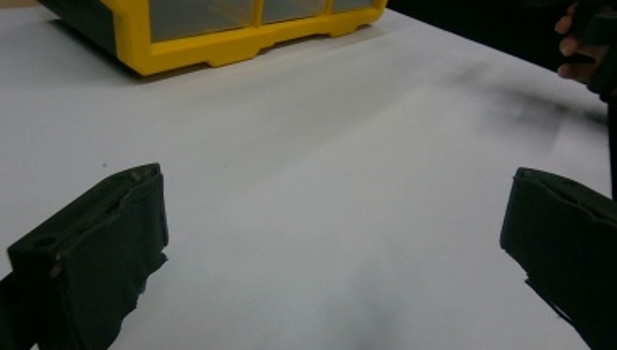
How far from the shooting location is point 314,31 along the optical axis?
0.405 m

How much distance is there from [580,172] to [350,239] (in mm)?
243

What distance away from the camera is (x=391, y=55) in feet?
1.425

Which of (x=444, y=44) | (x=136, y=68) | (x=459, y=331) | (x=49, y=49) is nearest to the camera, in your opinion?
(x=459, y=331)

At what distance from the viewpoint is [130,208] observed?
7.3 cm

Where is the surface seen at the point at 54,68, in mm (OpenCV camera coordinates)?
(-186, -78, 249)

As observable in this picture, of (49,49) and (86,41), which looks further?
(86,41)

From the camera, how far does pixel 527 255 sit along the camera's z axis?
3.25 inches

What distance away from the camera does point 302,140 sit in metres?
0.250

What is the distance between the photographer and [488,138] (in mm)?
316

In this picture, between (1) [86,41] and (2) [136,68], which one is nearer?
(2) [136,68]

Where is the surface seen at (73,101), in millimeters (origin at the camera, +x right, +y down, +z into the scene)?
(-155, -49, 227)

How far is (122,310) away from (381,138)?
0.232m

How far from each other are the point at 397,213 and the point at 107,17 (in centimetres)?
23.1

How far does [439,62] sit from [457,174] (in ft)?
0.822

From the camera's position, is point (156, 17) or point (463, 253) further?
point (156, 17)

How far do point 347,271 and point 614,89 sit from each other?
0.399 m

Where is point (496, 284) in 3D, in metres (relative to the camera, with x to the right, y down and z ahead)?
(0.099, 0.058, 0.188)

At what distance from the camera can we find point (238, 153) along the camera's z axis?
0.223 m

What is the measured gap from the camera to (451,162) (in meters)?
0.270

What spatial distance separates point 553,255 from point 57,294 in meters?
0.095

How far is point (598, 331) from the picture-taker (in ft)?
0.222

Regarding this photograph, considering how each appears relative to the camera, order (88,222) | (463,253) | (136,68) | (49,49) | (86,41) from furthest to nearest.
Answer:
(86,41) → (49,49) → (136,68) → (463,253) → (88,222)
